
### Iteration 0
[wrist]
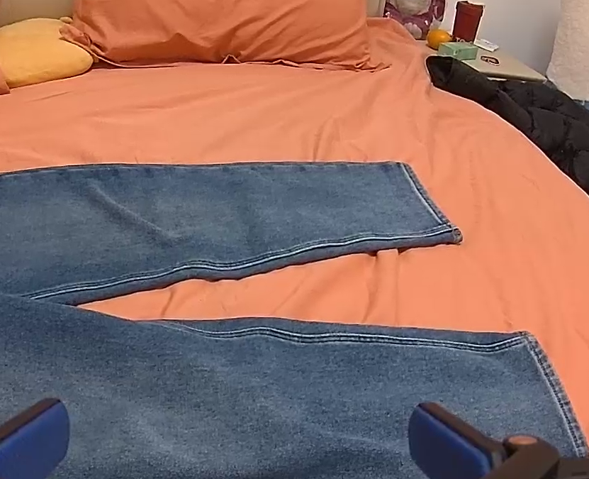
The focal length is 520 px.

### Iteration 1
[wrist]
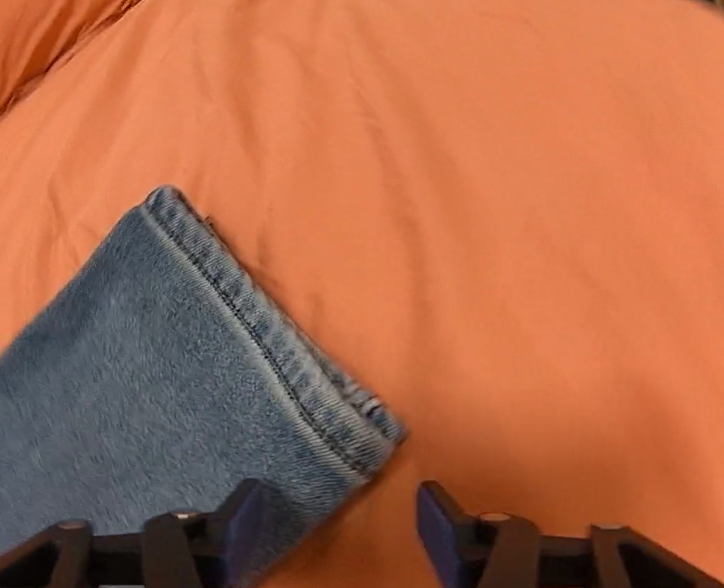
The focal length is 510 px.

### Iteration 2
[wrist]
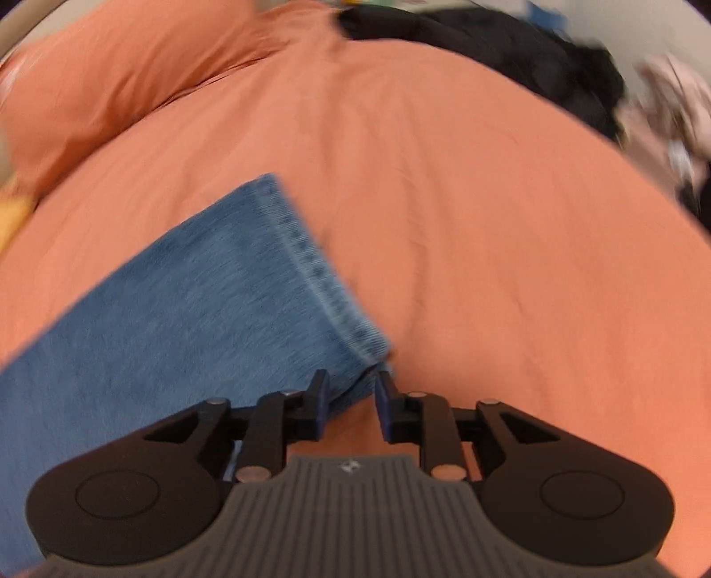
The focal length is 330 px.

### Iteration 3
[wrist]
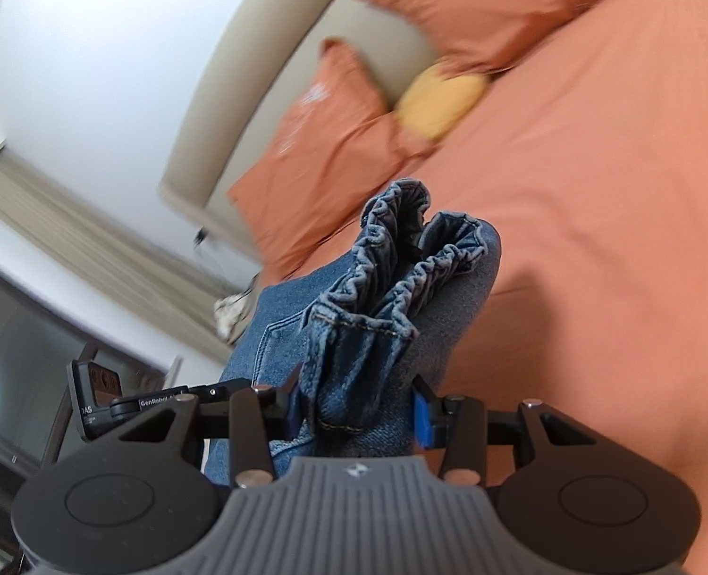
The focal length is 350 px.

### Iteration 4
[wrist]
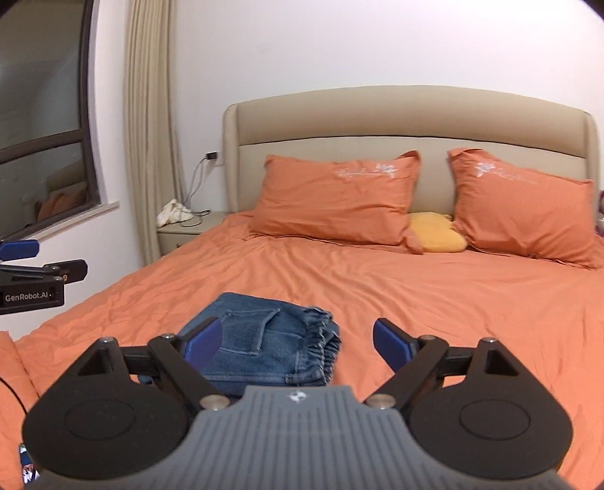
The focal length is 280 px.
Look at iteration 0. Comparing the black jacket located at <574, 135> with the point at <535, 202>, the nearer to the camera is the point at <535, 202>.
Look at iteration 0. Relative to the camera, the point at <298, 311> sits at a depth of 55 centimeters.
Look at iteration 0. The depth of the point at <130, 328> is 44 centimeters.
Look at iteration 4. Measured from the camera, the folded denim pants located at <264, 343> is 45 centimeters away.
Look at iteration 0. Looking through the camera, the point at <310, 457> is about 39 centimeters away.
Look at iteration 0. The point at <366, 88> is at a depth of 103 centimeters.
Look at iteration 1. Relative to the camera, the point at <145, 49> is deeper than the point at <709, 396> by 18 centimeters.
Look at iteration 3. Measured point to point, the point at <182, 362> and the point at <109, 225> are 87 centimeters apart.
